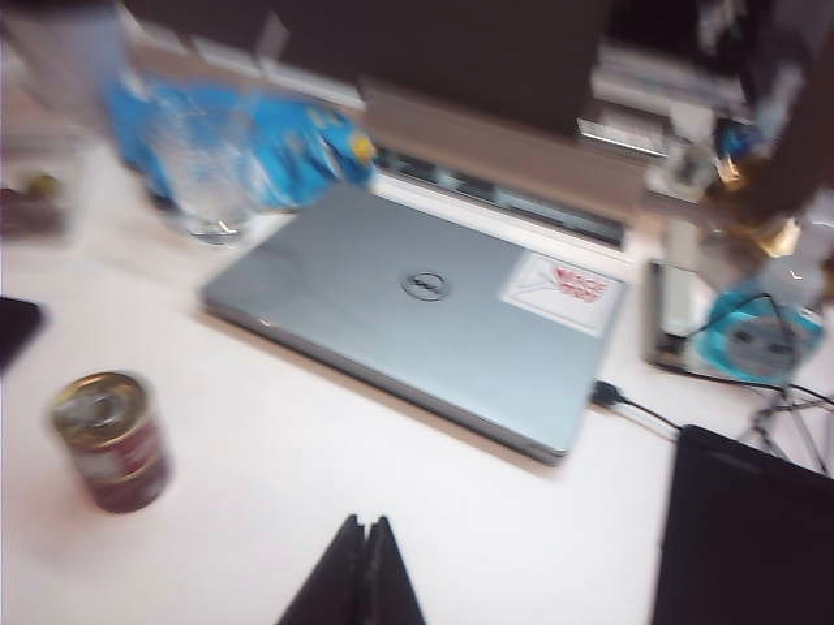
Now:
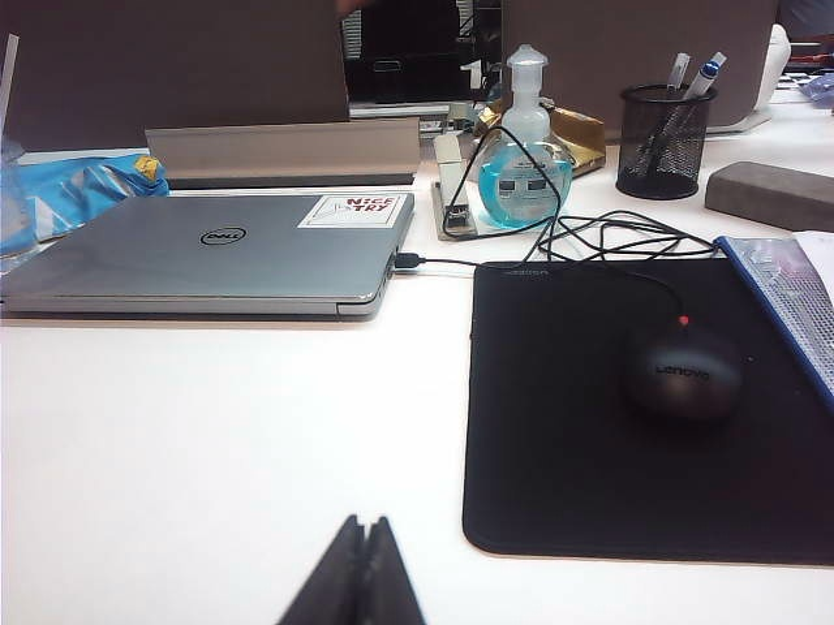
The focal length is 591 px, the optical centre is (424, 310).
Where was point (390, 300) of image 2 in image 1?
[582, 441]
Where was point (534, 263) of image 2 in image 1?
[744, 448]
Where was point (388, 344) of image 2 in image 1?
[568, 516]
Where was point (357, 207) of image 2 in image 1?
[567, 287]
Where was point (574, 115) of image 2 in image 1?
out of view
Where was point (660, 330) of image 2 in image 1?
out of view
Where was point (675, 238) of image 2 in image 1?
out of view
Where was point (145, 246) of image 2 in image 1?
[348, 271]
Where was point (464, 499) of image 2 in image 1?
out of view
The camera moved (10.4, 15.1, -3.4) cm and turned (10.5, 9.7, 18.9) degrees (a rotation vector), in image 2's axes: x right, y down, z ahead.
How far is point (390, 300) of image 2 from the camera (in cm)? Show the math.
Same point in image 1: (582, 441)
Lens distortion: small
Without the rotation = (582, 441) rotated by (-10.5, -9.7, -18.9) degrees = (537, 507)
Disparity in y = 507 - 300 = 207 px
Pixels from centre = 507 - 310 = 197 px
Depth = (focal length * move down - pixels from centre * move ahead) / disparity = (591 * 15.1 - 197 * (-3.4)) / 207 = (8924.1 - (-669.8)) / 207 = 9593.9 / 207 = 46.3 cm
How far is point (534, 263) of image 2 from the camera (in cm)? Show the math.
Same point in image 1: (744, 448)
Lens distortion: small
Without the rotation = (744, 448) rotated by (-10.5, -9.7, -18.9) degrees = (679, 456)
Disparity in y = 456 - 263 = 193 px
Pixels from centre = 456 - 310 = 146 px
Depth = (focal length * move down - pixels from centre * move ahead) / disparity = (591 * 15.1 - 146 * (-3.4)) / 193 = (8924.1 - (-496.4)) / 193 = 9420.5 / 193 = 48.8 cm
